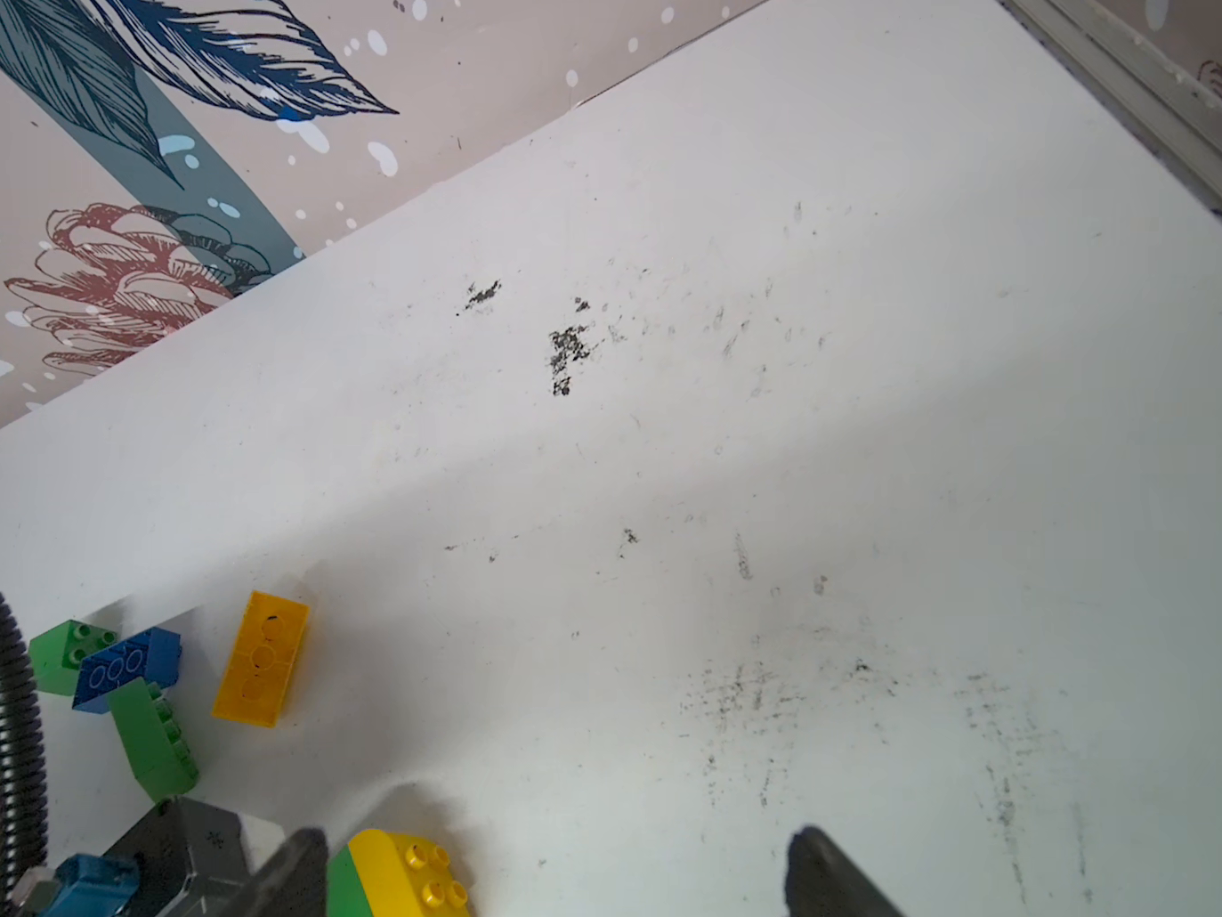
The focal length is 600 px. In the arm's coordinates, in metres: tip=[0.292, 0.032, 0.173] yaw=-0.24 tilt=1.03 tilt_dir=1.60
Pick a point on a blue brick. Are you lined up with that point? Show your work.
Blue brick: at (148, 654)
Where the gripper would land if it went straight down: (735, 871)
Error right in the picture ≈ -0.335 m
Error up in the picture ≈ 0.106 m
Picture right, in the arm's axes = (cos(yaw), sin(yaw)) = (cos(-0.24), sin(-0.24)) = (0.971, -0.238)
Picture up, in the arm's axes = (-sin(yaw), cos(yaw)) = (0.238, 0.971)
Move = error right × picture right + error up × picture up = -0.335 × (0.971, -0.238) + 0.106 × (0.238, 0.971) = (-0.300, 0.183) m
New position = tip + move = (0.292, 0.032) + (-0.300, 0.183) = (-0.008, 0.215) m
Distance to move = √((-0.300)² + 0.183²) = 0.351 m
Lined up (within 0.02 m)? 0.351 ≥ 0.02, so no
